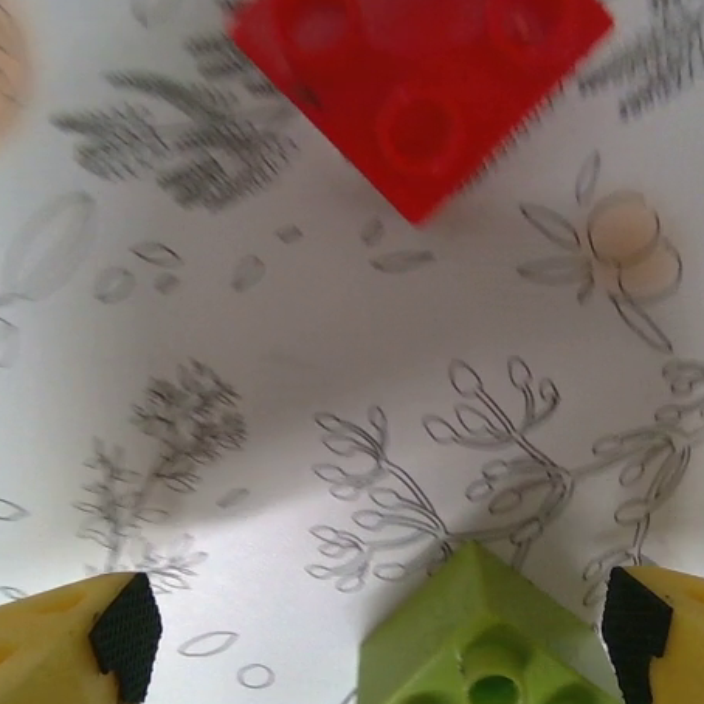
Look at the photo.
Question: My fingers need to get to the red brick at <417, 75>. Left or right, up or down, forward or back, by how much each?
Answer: right: 0.4 centimetres, up: 7.3 centimetres, forward: 0.7 centimetres

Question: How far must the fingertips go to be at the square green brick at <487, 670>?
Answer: ~1.8 centimetres

